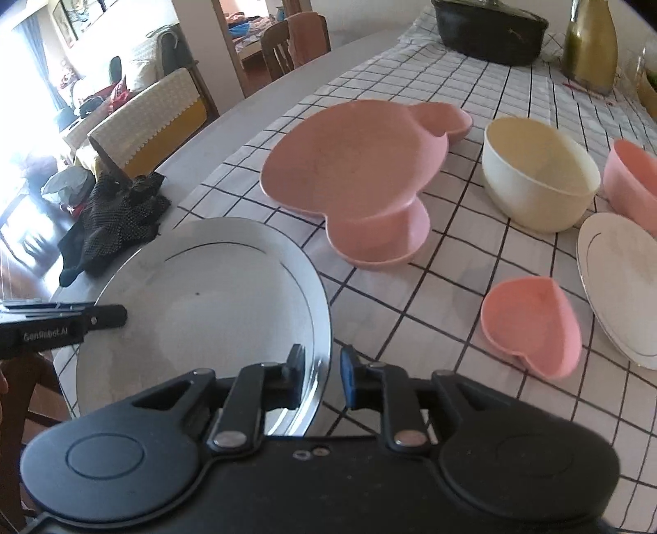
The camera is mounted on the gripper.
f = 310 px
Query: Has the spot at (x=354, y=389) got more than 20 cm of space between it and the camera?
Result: no
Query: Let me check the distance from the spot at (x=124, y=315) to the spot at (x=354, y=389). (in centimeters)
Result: 18.5 cm
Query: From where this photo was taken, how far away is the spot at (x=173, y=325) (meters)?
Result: 0.196 m
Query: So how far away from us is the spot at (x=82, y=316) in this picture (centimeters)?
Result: 15.2 cm
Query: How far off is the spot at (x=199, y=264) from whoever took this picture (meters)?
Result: 0.207 m
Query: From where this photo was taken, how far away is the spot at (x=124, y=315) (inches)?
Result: 7.4 in
